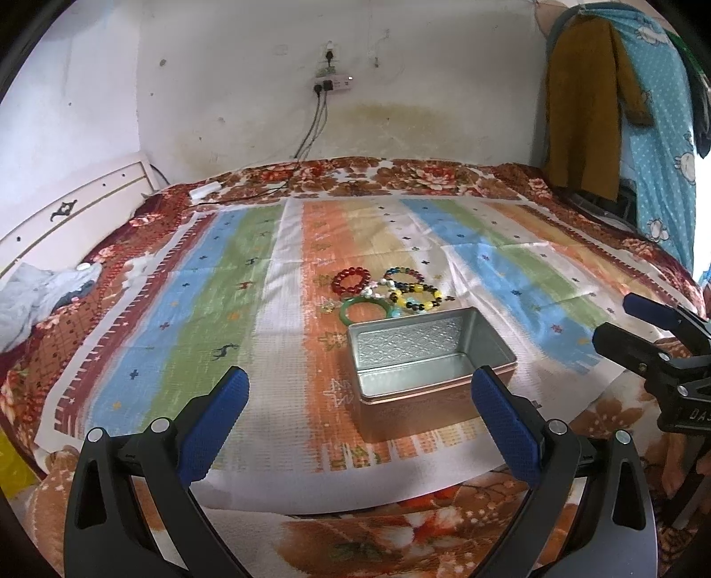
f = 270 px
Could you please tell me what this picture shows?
It shows gripper fingers in front of a bed with a striped cloth on it, where an open metal tin and some beaded bracelets are lying.
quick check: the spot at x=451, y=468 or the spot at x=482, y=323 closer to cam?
the spot at x=451, y=468
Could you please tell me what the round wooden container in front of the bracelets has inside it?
It's a rectangular metal tin, and it looks empty.
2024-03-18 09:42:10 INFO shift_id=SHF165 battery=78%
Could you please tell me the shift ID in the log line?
SHF165
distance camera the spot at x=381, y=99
99.4 cm
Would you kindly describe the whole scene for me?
A bed is covered with a floral spread and a colourful striped cloth, with a metal container and several bracelets near the middle. Behind it is a pale, stained wall with a power outlet and plugged-in cables, and clothes hang on the right. Dark gripper fingers with blue pads reach in from the bottom of the view.
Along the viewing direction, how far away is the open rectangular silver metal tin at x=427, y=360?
30.5 cm
